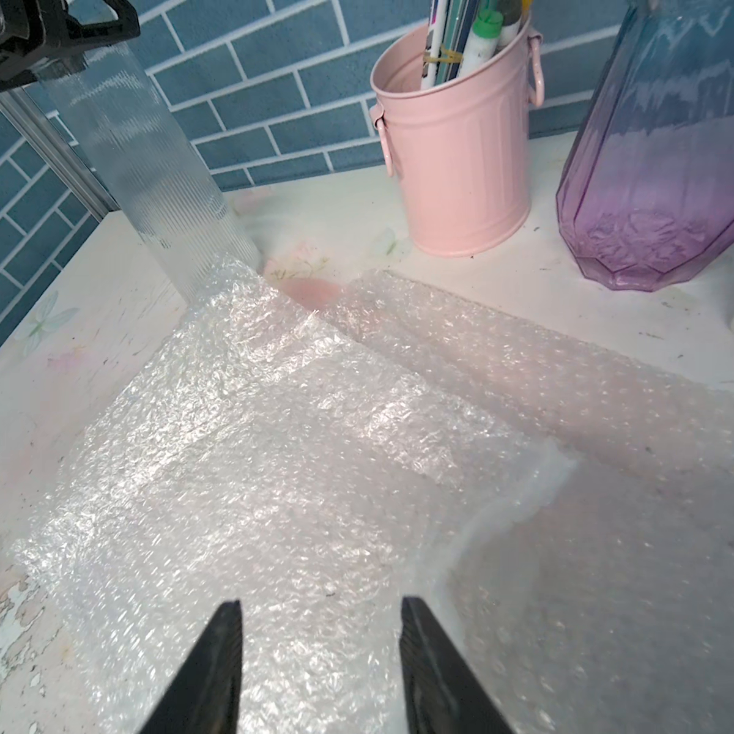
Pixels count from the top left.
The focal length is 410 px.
If the bubble wrap @ (281, 475) had to go to where the purple vase @ (668, 179) is, what would the move be in the camera's left/right, up/down and forward/back directions? Give it in centimetres.
Right: 18.8 cm / up: 14.7 cm / back: 7.1 cm
Which way should the gripper move sideways to line up with the pink cup, left or right?
Right
Should the pink cup go down or up in the frame in order to reach the bubble wrap @ (281, 475)?
Down
